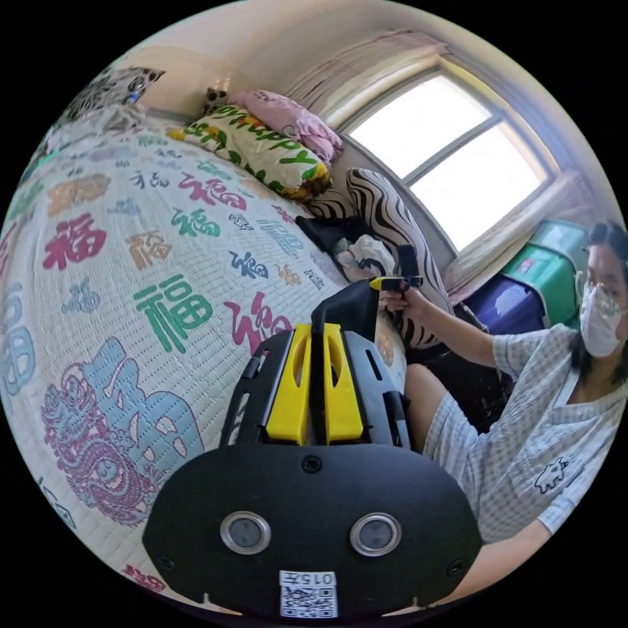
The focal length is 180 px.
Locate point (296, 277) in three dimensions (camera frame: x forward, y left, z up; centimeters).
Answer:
(45.7, 5.1, 11.1)

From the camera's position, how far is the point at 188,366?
18.7 centimetres

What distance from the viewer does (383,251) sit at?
2.255 ft

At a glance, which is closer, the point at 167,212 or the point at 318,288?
the point at 167,212

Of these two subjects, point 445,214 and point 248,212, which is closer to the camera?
point 248,212

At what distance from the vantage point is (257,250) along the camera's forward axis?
0.403m

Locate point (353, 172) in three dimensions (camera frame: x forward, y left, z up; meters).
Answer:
(0.839, -0.212, 0.853)

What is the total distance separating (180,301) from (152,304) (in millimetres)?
42

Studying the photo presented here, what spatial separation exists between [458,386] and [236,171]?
1.419 metres

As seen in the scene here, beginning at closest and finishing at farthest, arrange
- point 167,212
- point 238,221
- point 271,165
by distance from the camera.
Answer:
1. point 167,212
2. point 238,221
3. point 271,165

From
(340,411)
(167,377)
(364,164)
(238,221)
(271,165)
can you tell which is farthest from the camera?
(364,164)

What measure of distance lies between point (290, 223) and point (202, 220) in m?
0.393

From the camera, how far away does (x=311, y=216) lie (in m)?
0.915

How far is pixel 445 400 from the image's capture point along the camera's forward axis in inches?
20.18

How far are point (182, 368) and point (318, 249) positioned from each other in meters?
0.628

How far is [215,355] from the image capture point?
0.221 m

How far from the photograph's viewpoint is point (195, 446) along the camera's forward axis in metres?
0.144

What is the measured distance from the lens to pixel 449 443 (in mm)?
393

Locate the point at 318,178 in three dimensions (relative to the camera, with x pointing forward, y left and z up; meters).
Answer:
(0.867, -0.009, 0.818)

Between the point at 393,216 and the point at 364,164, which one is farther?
the point at 364,164

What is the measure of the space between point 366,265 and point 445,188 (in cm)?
125.8

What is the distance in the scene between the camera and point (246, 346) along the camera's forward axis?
26.0 centimetres

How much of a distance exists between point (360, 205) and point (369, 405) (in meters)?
1.028
